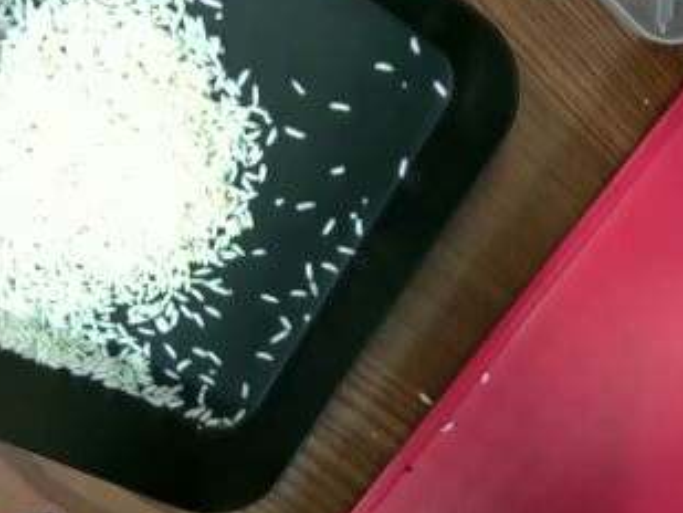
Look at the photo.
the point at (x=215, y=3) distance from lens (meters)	0.235
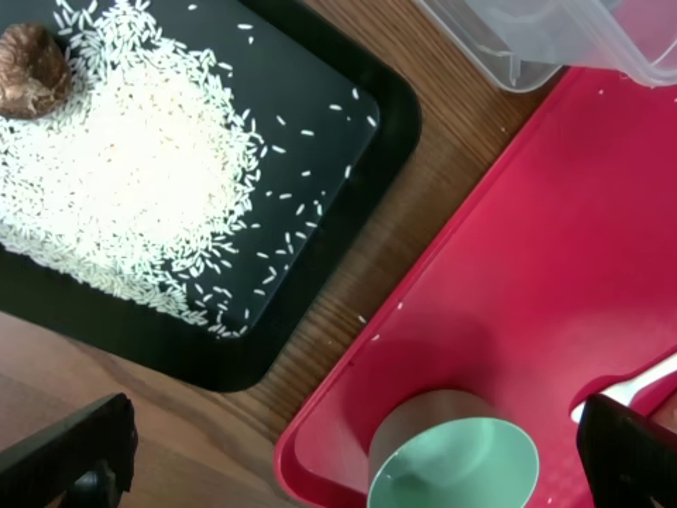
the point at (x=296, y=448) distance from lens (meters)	0.317
